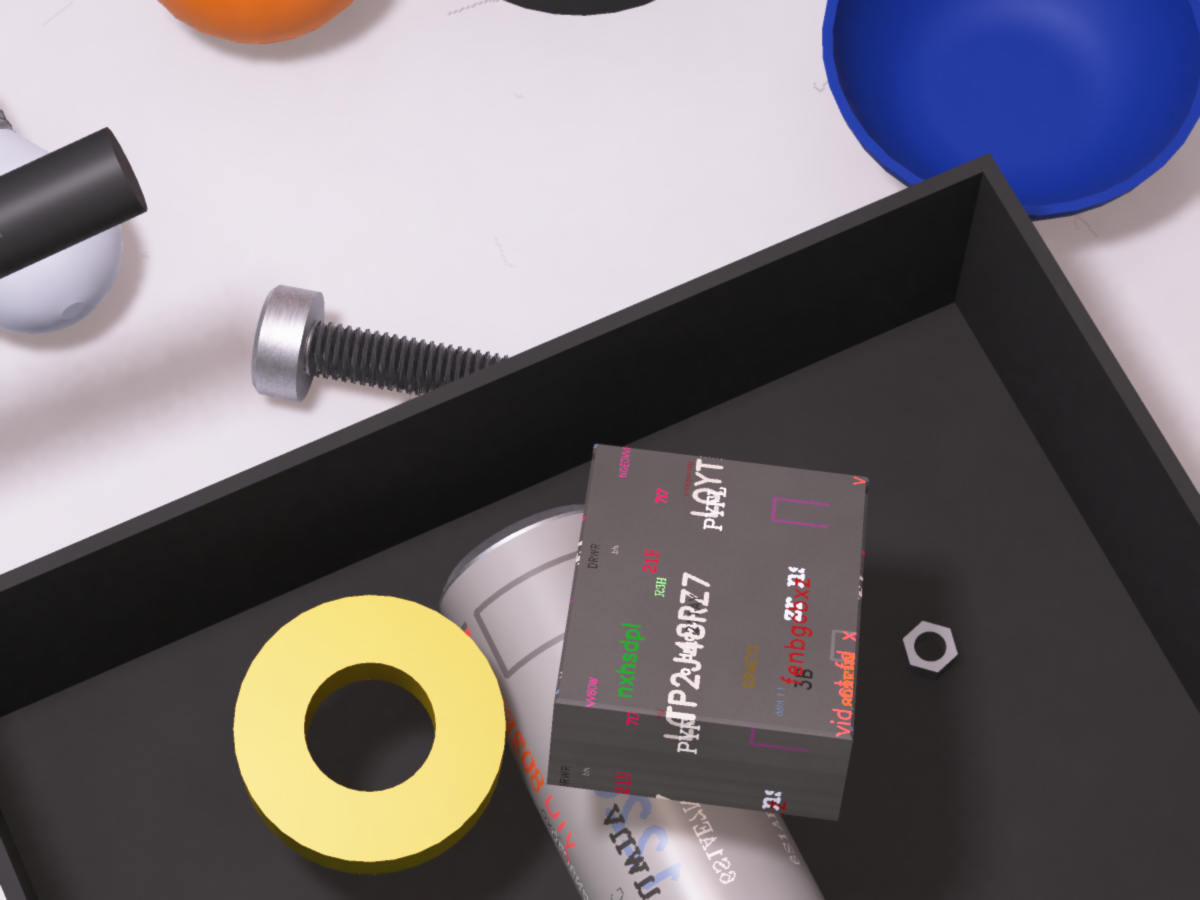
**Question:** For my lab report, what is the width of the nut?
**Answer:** 0.015m

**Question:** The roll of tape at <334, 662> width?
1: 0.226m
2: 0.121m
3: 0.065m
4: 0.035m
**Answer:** 3

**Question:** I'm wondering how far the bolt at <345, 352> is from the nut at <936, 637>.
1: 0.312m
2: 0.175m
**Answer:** 2

